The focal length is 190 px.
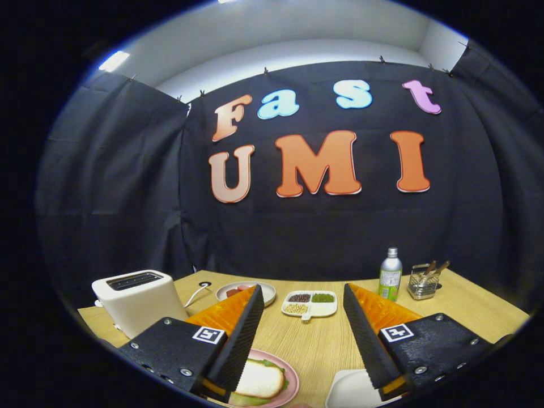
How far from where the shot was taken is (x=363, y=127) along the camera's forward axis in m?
0.685

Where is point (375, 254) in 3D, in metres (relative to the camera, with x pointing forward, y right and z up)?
(0.646, 0.416, -0.235)

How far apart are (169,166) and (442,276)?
1589mm

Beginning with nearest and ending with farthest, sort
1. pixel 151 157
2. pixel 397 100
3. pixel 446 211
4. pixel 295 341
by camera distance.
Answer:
pixel 295 341, pixel 446 211, pixel 397 100, pixel 151 157

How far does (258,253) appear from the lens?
0.881 metres

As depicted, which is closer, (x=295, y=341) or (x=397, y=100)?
(x=295, y=341)

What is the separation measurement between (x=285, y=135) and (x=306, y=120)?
0.131 metres

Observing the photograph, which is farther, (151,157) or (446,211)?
(151,157)

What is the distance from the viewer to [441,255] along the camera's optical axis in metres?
0.514

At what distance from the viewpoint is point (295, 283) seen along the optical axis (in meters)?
0.624

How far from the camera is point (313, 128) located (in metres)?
0.783

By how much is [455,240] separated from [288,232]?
77.6 cm

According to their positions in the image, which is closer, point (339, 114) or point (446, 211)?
point (446, 211)

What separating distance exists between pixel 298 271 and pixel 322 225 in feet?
0.874

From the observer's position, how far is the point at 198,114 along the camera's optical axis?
115.7cm

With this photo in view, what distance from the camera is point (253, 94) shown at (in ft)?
3.138

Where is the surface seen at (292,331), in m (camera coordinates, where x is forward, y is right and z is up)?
(0.324, 0.031, -0.329)

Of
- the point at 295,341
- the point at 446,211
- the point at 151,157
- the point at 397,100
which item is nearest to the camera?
the point at 295,341

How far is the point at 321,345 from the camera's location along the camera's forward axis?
255 mm

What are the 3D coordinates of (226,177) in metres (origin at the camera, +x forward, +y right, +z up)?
(0.987, -0.252, 0.167)

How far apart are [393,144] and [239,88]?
3.429ft

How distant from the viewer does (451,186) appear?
20.08 inches

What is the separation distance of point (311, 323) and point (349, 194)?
0.565 meters
